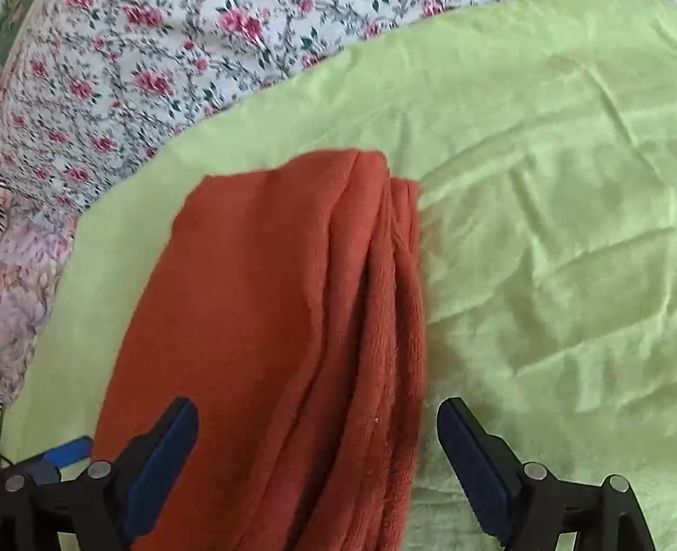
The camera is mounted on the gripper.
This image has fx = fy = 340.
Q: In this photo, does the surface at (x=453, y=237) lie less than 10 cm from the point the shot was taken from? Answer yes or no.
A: no
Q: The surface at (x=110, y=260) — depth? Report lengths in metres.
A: 0.385 m
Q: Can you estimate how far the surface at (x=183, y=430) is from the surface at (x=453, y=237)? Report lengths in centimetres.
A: 14.6 cm
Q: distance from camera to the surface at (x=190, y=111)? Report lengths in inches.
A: 14.3 in
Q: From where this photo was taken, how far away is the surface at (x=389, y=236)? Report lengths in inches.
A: 6.1 in
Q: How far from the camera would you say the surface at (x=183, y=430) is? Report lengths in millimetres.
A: 89 mm
